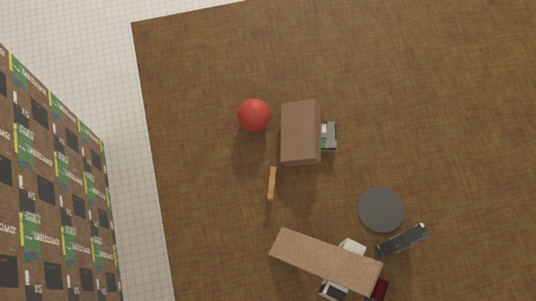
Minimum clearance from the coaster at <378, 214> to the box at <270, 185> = 167 millimetres
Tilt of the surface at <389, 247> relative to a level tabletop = 90°
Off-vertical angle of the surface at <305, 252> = 51°
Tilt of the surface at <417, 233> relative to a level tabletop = 0°
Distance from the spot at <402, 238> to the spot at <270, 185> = 263 millimetres
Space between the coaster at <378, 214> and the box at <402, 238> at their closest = 11 millimetres
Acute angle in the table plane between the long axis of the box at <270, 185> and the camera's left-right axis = 84°
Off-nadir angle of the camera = 18°
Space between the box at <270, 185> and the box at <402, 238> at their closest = 212 millimetres
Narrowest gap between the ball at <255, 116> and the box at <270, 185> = 78 millimetres
